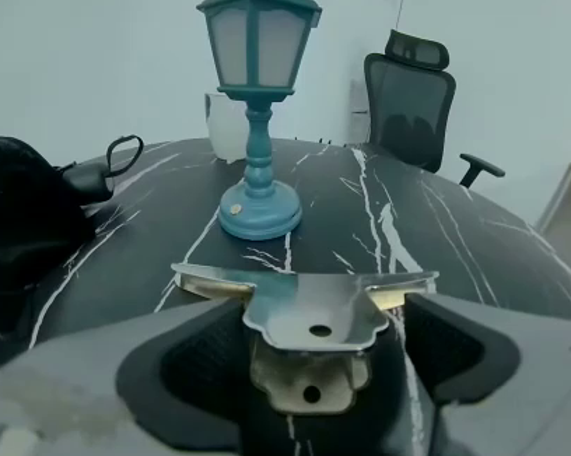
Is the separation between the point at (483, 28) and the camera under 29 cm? no
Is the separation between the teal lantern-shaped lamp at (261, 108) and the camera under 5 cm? no
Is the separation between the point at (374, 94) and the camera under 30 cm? no
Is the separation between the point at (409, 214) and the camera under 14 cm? no
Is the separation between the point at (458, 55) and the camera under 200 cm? yes
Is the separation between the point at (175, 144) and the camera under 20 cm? no
